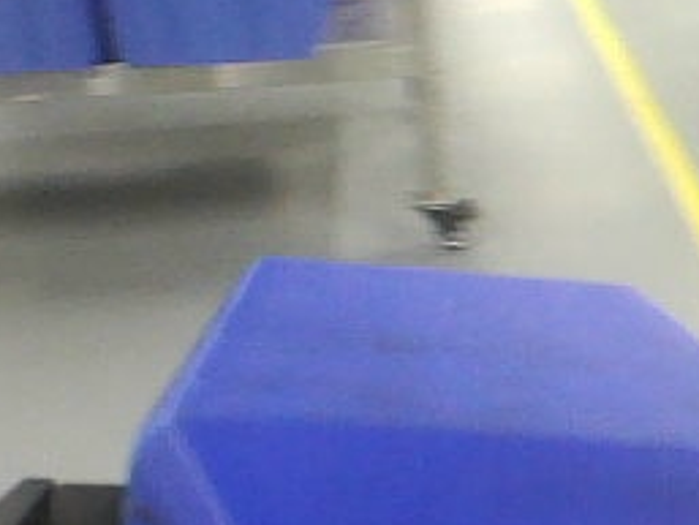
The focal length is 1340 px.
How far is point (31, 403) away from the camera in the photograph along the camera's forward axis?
2068 millimetres

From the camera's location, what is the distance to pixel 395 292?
0.121m

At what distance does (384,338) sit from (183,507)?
0.030m

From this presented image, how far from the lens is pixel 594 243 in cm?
232.8

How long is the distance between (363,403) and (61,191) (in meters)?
2.725

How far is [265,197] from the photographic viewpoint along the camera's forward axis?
2640 mm

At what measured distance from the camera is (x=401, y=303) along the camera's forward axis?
0.381 feet

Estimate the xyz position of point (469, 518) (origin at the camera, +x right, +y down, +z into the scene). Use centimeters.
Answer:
(0.7, 1.5, 7.8)

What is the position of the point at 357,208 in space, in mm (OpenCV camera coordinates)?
(15, -104, 2548)

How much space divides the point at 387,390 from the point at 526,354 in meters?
0.015

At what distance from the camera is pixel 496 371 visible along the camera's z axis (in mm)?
98

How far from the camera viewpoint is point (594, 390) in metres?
0.094

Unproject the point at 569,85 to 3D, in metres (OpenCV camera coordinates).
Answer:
(0.497, -0.400, 3.013)

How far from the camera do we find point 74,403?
6.747 ft

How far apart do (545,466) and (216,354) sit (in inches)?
1.07

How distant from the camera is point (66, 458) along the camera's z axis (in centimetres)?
192.9
